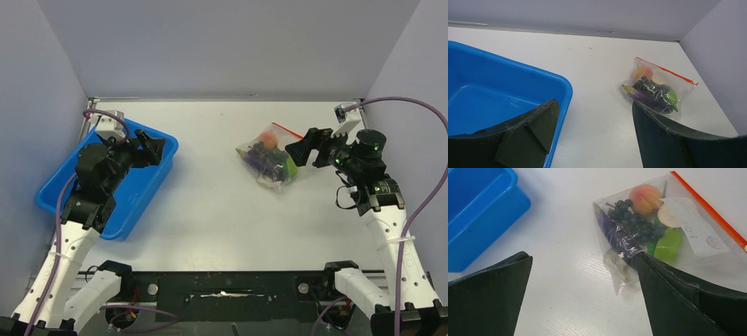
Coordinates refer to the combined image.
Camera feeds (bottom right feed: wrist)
How much space is there between your fingertips and the orange-red round fruit located at 644,198? Measure in centimeters. A rough figure will do.
about 30 centimetres
Quick one: depth of the pale disc located at 668,216? Measure in centimeters. A rough figure will do.
about 35 centimetres
Along the direction of approach, how far does the thin red zipper strip located at 712,211 lie ahead of the tips? Measure in centimeters. A rough figure will do.
about 18 centimetres
right shift needed to reach the pale disc located at 668,216? Write 1 for yes and 0 for no.
1
Looking at this frame, should the TCP go left to align with the thin red zipper strip located at 712,211? Write 1 for yes and 0 for no.
0
